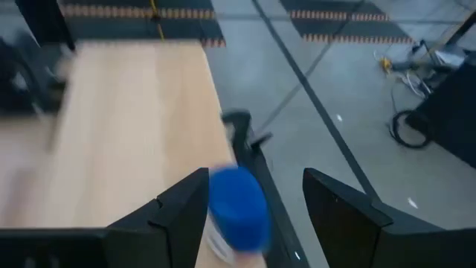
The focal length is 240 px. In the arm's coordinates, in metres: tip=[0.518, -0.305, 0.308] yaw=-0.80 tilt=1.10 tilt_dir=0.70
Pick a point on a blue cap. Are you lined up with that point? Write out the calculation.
Blue cap: at (238, 207)
Where the gripper would land if it went straight down: (239, 230)
Error right in the image ~ -0.002 m
Error up in the image ~ 0.014 m
Image right, in the arm's axes = (cos(yaw), sin(yaw)) = (cos(-0.80), sin(-0.80)) = (0.697, -0.717)
Image up, in the arm's axes = (-sin(yaw), cos(yaw)) = (0.717, 0.697)
Move = error right * image right + error up * image up = -0.002 * (0.697, -0.717) + 0.014 * (0.717, 0.697) = (0.009, 0.011) m
Target = tip + move = (0.518, -0.305) + (0.009, 0.011) = (0.527, -0.294) m
Length of the move = sqrt(0.009**2 + 0.011**2) = 0.014 m
Lined up (within 0.02 m)? 0.014 < 0.02, so yes
